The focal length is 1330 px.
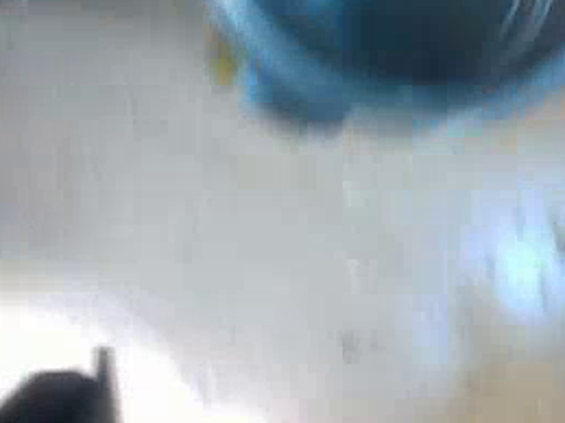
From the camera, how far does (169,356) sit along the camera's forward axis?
0.975 feet

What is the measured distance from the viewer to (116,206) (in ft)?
0.991

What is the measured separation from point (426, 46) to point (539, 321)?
0.069 meters

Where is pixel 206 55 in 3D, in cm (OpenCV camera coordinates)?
(-1.7, -3.5, 29.9)

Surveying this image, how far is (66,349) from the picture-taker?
0.303 meters

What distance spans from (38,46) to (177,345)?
0.247ft

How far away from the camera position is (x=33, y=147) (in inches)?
12.10

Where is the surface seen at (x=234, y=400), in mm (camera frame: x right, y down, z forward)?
(-10, 41, 293)

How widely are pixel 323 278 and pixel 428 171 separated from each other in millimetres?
33

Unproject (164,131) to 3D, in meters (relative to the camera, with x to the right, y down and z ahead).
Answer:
(-0.026, -0.018, 0.300)

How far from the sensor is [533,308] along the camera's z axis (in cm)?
27.8

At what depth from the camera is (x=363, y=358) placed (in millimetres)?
286

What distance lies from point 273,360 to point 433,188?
0.051 meters

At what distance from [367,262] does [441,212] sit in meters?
0.019

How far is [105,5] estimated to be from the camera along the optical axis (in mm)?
304

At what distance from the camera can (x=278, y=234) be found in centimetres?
29.2

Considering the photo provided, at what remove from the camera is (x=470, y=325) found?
0.921 feet
